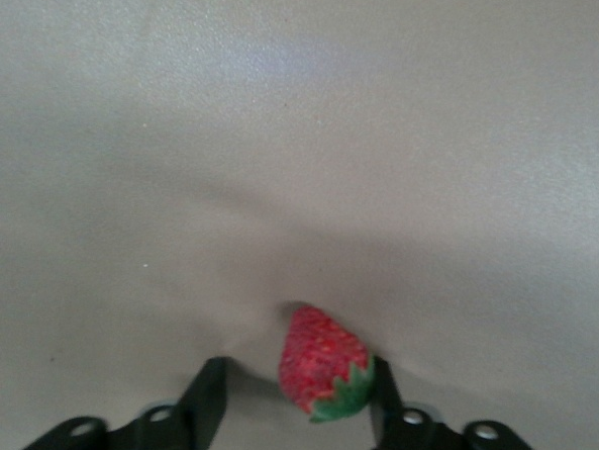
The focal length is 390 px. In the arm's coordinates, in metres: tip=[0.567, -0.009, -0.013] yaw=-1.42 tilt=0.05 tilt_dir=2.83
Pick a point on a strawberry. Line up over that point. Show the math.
Strawberry: at (326, 369)
Spot straight below the gripper: (300, 379)
Error right in the picture ≈ 0.012 m
Error up in the picture ≈ 0.024 m
Picture right, in the arm's axes = (cos(yaw), sin(yaw)) = (cos(-1.42), sin(-1.42)) = (0.150, -0.989)
Picture up, in the arm's axes = (-sin(yaw), cos(yaw)) = (0.989, 0.150)
Move = error right * picture right + error up * picture up = 0.012 * (0.150, -0.989) + 0.024 * (0.989, 0.150) = (0.026, -0.008) m
Target = tip + move = (0.567, -0.009) + (0.026, -0.008) = (0.593, -0.017) m
Length of the move = sqrt(0.026^2 + (-0.008)^2) = 0.027 m
Lined up before moving (within 0.02 m)? 0.027 >= 0.02, so no
